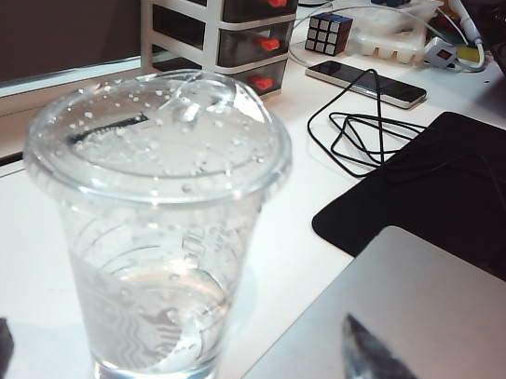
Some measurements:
in-plane offset from the tool axis to the cup	Left: 10 millimetres, up: 11 millimetres.
the cup axial distance ahead of gripper	56 millimetres.
the laptop located at (432, 306) offset from the fingertips along pointing direction	120 millimetres.
TCP lateral offset to the laptop located at (432, 306)	Right: 140 millimetres.
